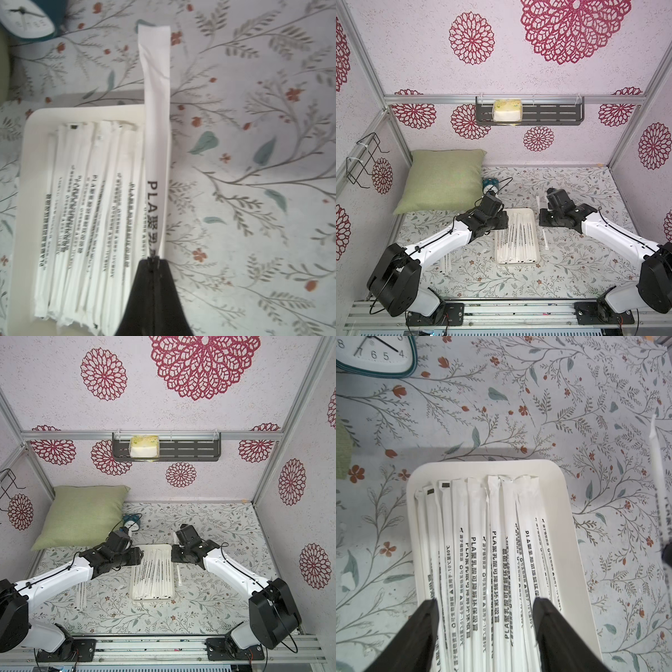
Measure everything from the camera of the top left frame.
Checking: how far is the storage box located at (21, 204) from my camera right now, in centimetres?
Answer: Close to 22.1 cm.
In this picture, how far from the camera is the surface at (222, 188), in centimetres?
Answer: The surface at (222, 188) sits about 21.1 cm away.
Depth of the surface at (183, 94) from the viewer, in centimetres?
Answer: Around 22.5 cm.
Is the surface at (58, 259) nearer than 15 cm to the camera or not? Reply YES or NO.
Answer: NO
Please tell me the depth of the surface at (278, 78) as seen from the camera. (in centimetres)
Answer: Around 20.5 cm.
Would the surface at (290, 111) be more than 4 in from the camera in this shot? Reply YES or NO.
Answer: YES
